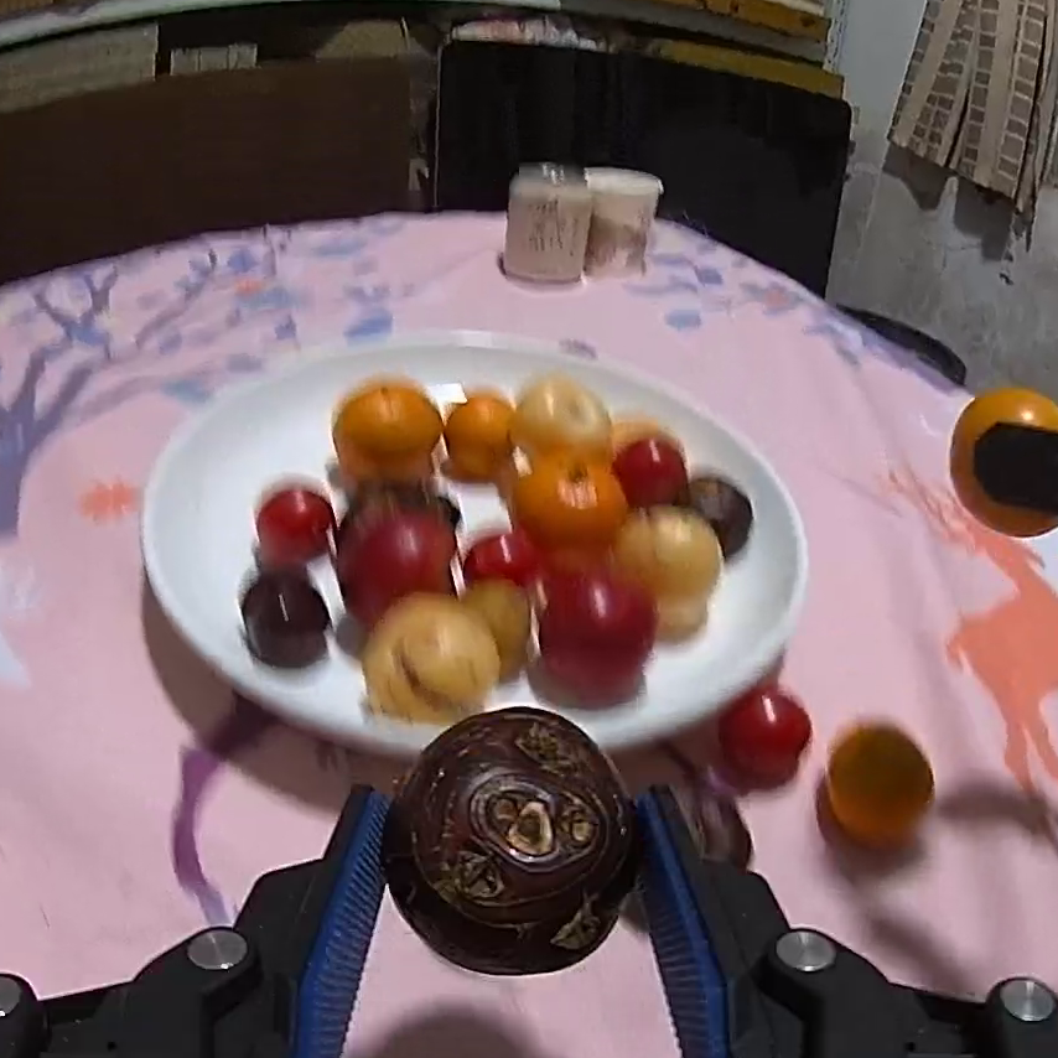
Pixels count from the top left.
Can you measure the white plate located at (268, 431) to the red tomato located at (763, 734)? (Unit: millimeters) Approximately 244 millimeters.
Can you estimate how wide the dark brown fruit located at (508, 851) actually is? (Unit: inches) 1.5 inches, roughly.
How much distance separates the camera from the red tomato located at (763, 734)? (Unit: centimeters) That's 22.5 centimeters.
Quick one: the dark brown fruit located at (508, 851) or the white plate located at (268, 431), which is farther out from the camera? The white plate is more distant.
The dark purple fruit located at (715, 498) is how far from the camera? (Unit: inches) I'd say 11.7 inches.
